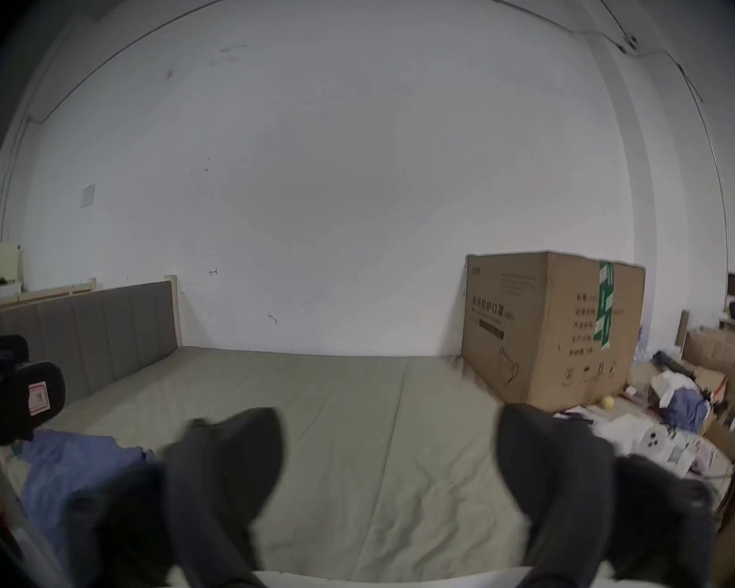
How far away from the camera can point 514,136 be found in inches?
41.63

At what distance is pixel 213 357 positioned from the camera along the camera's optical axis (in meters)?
1.047

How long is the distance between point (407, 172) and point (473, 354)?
0.887 m

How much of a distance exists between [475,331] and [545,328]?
0.471m

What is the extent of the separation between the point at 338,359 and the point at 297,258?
49.4cm

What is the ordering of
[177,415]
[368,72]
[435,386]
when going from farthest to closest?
1. [368,72]
2. [435,386]
3. [177,415]

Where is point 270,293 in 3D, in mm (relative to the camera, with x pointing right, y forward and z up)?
(-464, 1165, 5)

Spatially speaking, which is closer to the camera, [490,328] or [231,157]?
[490,328]

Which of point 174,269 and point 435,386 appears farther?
point 174,269

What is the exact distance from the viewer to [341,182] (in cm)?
110.8

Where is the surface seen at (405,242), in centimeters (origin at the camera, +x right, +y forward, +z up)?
(17.3, 114.5, 23.7)

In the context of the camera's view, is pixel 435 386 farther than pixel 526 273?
Yes

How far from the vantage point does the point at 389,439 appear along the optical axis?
0.568 metres

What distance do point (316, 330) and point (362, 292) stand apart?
0.282 metres

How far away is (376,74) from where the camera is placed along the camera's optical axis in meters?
1.029

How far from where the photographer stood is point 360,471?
1.492ft

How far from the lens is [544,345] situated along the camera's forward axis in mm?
579

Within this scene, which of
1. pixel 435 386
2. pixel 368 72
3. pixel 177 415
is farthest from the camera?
pixel 368 72

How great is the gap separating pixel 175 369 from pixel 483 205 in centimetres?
158.6

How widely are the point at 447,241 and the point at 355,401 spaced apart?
81.5 centimetres

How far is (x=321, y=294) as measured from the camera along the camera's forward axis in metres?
1.169

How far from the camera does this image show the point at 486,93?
102.6cm

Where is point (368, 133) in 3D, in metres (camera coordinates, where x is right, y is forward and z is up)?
(-0.005, 1.076, 0.770)
